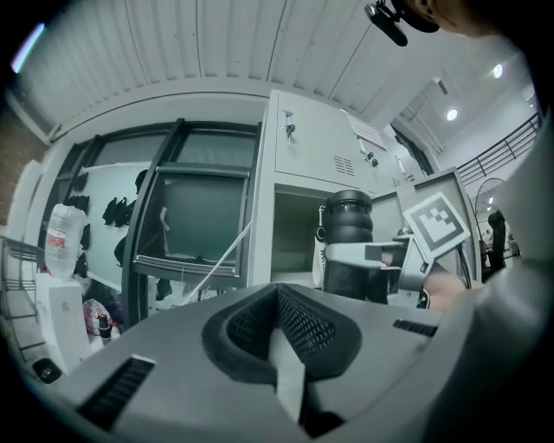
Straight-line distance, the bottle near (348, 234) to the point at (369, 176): thirteen inches.
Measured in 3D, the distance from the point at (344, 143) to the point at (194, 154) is sixty-one inches.
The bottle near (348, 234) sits seven inches from the camera.
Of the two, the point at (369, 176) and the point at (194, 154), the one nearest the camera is the point at (369, 176).
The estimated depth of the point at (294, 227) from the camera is twenty-eight inches.
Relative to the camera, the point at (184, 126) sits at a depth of forty-seven inches.
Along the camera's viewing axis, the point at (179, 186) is forty-two inches out.
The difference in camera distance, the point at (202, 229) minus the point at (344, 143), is twenty-seven inches.
